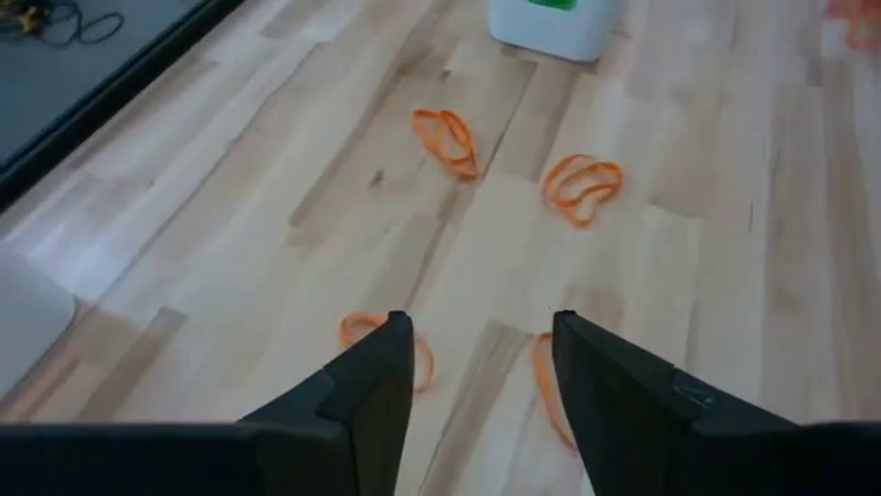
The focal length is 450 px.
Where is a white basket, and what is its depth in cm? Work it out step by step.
Location: (560, 28)
Edges: (490, 31), (611, 31)
Size in the image = 611 − 490 = 121 px
Physical size ≈ 12.1 cm
Depth = focal length × physical size ÷ size in the image = 450 × 12.1 ÷ 121 = 45.0 cm
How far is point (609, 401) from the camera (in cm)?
7.7
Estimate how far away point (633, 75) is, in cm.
44.2
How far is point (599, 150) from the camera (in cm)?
39.0
